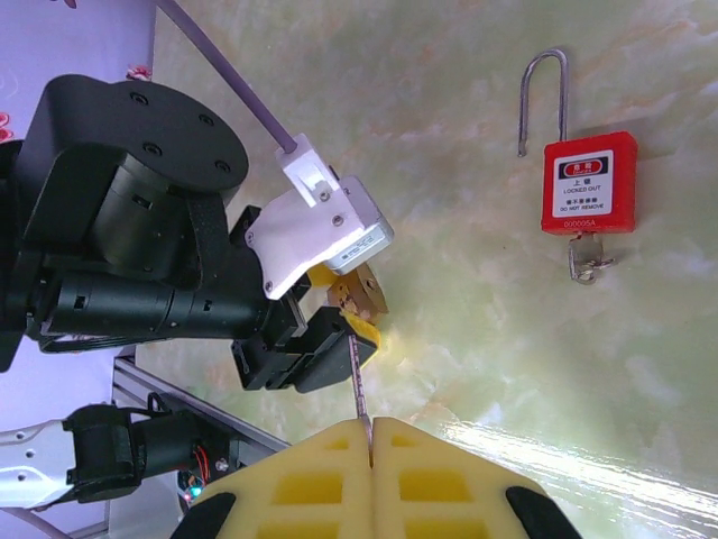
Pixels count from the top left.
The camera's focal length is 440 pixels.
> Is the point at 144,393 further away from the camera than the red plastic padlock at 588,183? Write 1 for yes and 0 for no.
1
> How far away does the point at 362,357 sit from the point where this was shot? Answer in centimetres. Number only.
27.9
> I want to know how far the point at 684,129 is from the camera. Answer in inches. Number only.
7.8
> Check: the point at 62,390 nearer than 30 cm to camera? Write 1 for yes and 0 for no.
0
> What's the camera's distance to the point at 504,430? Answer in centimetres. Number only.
25.3
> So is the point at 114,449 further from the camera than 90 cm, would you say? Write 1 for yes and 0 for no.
0
